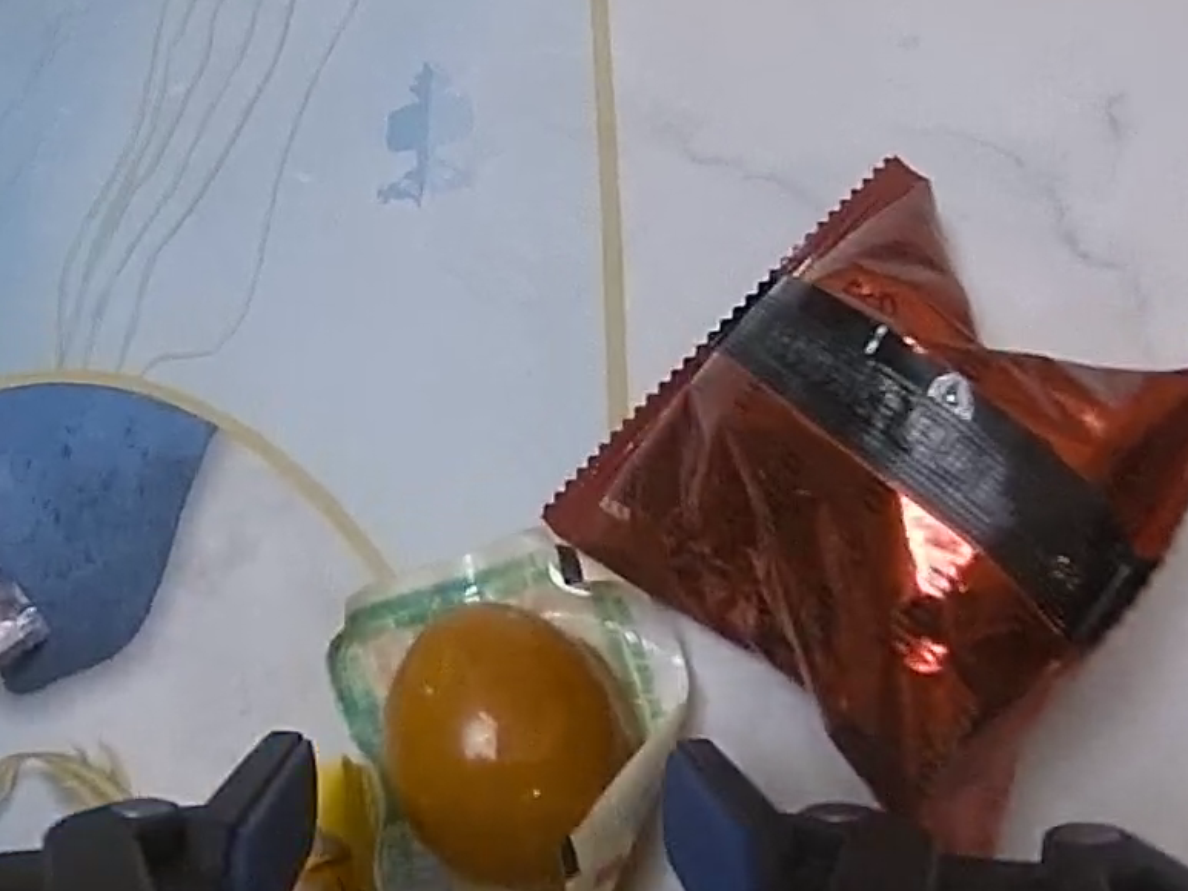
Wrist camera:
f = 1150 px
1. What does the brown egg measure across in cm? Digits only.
3.2
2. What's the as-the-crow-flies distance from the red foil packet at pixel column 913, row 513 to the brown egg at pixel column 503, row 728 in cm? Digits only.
5.8
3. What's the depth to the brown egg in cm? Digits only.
14.6
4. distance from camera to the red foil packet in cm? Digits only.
13.1
